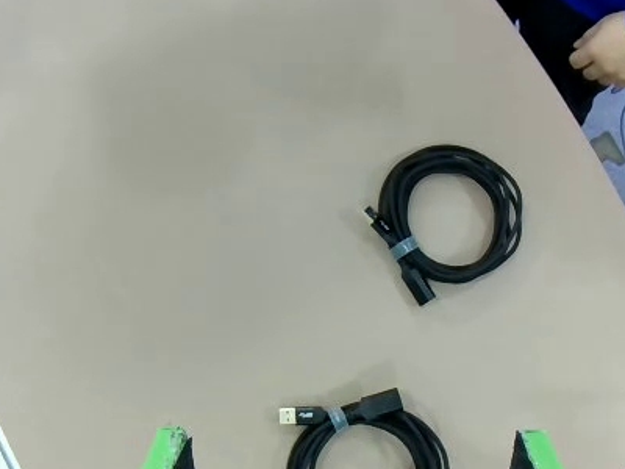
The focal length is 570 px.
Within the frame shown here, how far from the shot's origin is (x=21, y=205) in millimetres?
443

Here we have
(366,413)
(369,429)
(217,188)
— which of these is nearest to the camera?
(366,413)

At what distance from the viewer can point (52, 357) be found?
0.416m

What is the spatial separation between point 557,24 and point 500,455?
1.888 feet

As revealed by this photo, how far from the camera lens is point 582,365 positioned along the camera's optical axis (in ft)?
1.522

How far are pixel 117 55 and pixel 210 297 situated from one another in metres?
0.241

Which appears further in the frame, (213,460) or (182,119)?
(182,119)

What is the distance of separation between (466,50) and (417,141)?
0.389 ft

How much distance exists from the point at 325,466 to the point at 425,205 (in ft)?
0.768

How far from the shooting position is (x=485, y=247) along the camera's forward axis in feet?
1.572

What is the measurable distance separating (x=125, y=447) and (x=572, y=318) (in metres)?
0.402

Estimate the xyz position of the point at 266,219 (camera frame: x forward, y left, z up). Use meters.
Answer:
(0.463, 0.038, 0.012)

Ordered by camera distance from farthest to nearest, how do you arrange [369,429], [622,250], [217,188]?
[622,250] > [217,188] > [369,429]

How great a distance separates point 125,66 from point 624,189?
1532 millimetres

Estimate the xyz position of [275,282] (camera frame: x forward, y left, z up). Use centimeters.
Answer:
(45.1, 2.9, -3.8)

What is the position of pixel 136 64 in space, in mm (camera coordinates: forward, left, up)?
(484, 159, 156)

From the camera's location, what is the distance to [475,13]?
1.773 ft

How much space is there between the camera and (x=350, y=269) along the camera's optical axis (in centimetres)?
46.0

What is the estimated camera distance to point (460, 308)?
18.23 inches

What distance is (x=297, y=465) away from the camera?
0.403 metres

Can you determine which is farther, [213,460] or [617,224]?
[617,224]

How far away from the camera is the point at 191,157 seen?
0.469 meters

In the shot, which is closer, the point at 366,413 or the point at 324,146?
the point at 366,413
